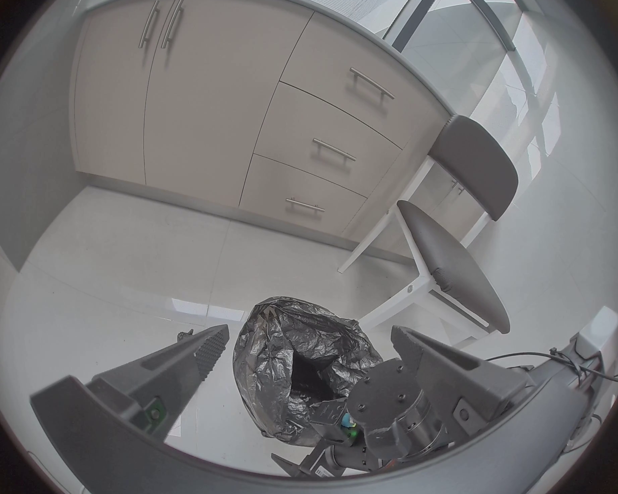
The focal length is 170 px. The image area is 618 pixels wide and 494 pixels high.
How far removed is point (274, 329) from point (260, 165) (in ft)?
1.567

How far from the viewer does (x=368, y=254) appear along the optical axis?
3.325ft

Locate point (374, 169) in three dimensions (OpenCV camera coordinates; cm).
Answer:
(23.2, -27.4, 56.3)

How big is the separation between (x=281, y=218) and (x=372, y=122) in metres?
0.471

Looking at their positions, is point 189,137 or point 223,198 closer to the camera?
point 189,137

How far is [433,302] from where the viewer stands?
287mm

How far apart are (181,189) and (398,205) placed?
0.744 metres

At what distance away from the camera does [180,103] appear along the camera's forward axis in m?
0.320

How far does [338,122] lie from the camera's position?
0.437m

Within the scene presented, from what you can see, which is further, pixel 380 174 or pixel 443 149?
pixel 380 174

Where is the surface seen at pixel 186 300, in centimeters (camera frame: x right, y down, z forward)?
(-35.5, 15.8, 42.5)

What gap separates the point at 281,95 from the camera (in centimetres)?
36.6

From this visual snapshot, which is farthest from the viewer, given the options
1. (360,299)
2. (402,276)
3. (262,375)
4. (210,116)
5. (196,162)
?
(402,276)

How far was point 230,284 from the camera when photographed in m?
0.530

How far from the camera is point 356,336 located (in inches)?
10.05

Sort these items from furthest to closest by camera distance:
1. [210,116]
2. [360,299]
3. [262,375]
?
[360,299] → [210,116] → [262,375]

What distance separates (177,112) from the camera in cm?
33.7

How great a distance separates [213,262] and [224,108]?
1.586 ft

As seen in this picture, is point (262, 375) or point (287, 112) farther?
point (287, 112)

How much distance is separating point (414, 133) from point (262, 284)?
741mm

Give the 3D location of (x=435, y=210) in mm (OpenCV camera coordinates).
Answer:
(628, -179, 741)

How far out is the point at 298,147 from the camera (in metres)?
0.485

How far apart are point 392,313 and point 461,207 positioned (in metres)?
0.835
